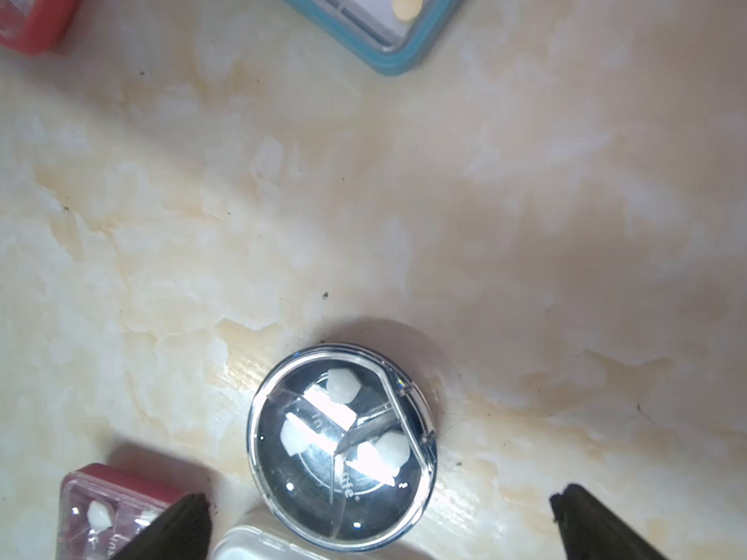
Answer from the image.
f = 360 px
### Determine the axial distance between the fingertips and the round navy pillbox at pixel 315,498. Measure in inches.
1.5 inches forward.

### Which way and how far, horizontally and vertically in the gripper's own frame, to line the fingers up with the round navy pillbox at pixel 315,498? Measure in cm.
Move 2.9 centimeters to the left and 4.3 centimeters down.

